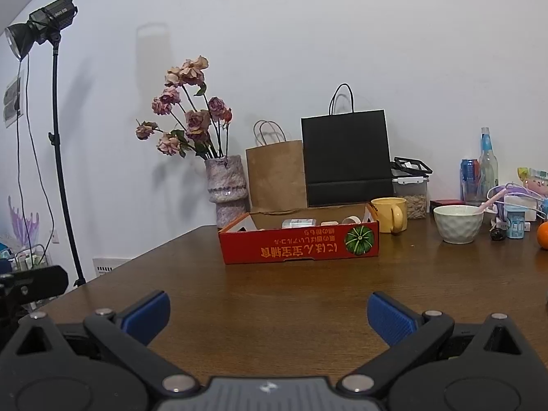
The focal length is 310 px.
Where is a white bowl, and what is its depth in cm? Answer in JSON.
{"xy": [459, 222], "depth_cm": 54.5}
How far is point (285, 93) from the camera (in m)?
0.97
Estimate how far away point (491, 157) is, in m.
0.76
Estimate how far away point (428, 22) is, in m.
0.76
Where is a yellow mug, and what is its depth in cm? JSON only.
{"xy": [391, 209], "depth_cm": 71.5}
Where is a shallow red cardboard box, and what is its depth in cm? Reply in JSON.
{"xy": [256, 237], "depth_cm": 62.3}
